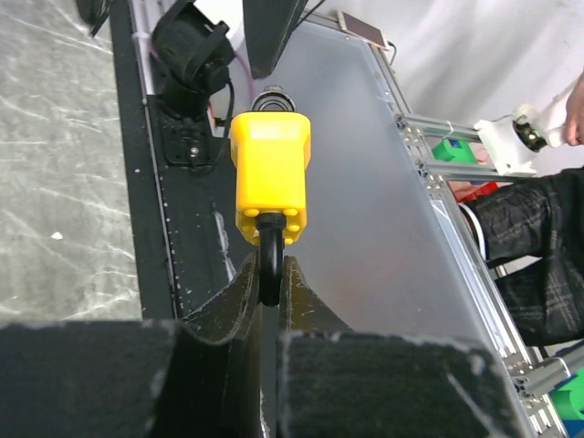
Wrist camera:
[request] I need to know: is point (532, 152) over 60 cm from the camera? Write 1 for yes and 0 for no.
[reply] 1
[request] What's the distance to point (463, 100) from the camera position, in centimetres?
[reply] 142.2
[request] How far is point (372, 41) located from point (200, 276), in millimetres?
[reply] 755
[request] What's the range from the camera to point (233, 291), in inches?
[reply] 4.0
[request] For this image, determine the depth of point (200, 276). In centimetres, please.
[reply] 41.7
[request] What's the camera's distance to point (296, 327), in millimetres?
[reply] 78
